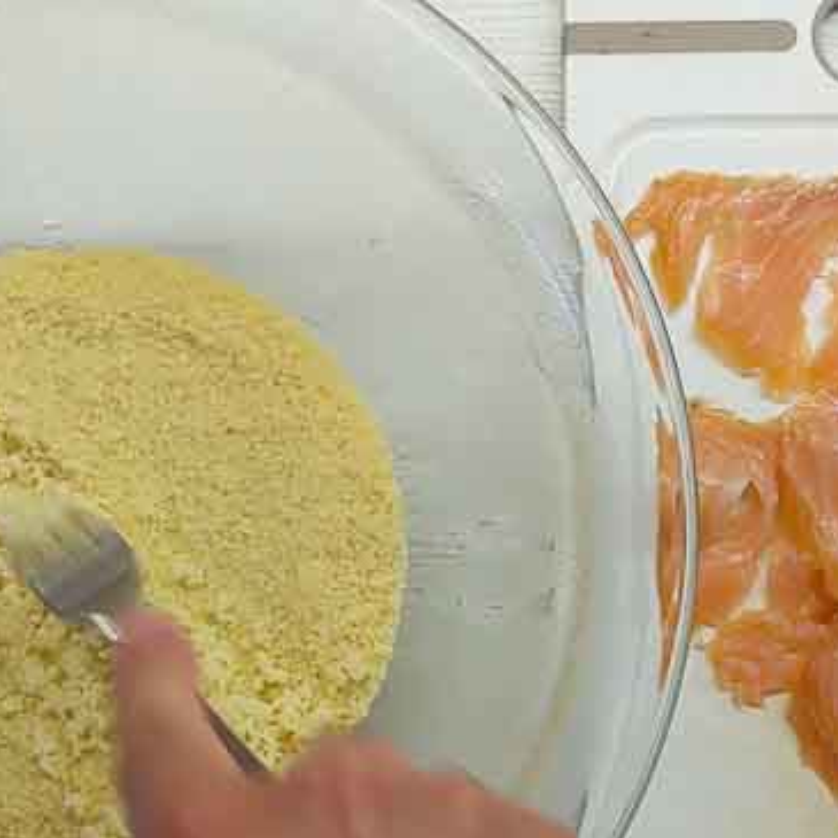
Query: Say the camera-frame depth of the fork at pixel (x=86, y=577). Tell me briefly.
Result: That's 67.7 cm.
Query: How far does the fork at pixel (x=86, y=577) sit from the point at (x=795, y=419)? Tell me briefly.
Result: About 23.3 cm apart.
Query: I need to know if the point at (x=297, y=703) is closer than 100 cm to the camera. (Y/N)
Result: Y
